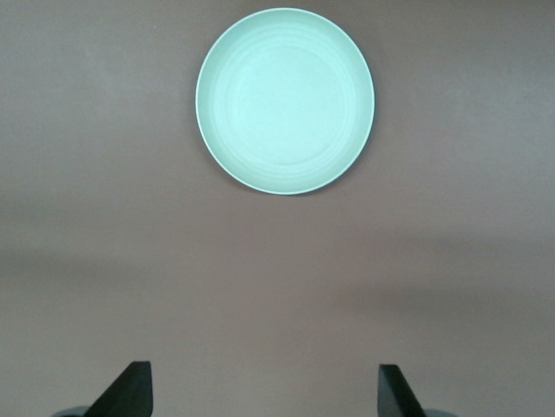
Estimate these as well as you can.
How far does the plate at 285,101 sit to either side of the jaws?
0.4 centimetres right
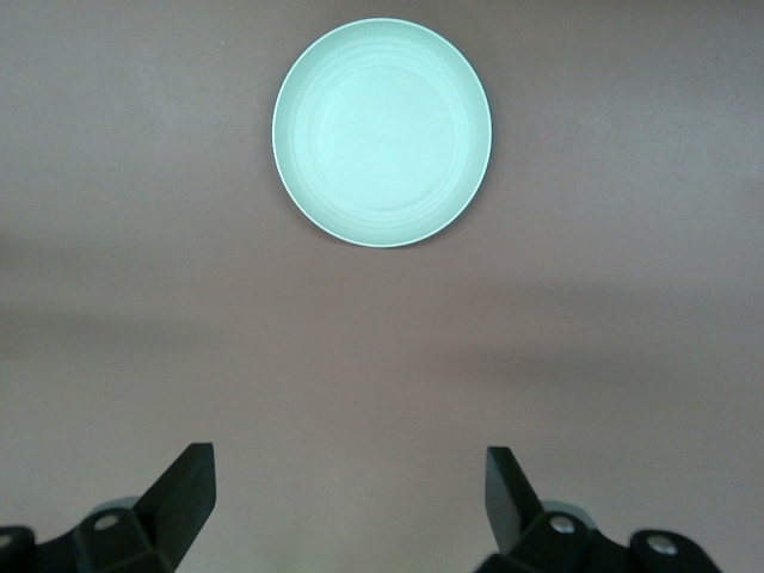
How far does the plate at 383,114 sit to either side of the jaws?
1.3 centimetres right
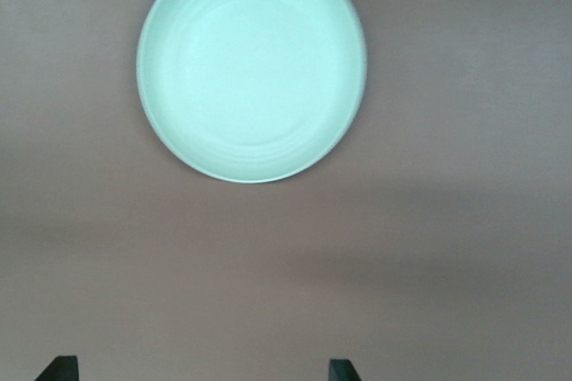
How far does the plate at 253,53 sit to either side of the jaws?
3.2 centimetres right
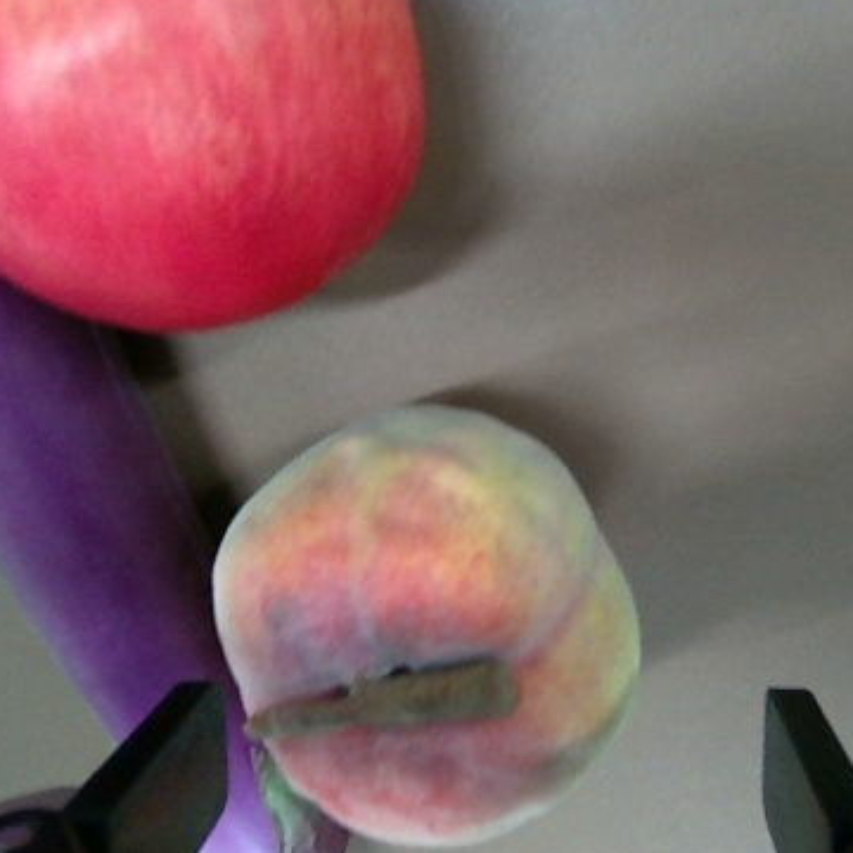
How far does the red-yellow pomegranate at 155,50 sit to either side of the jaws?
4.0 centimetres left
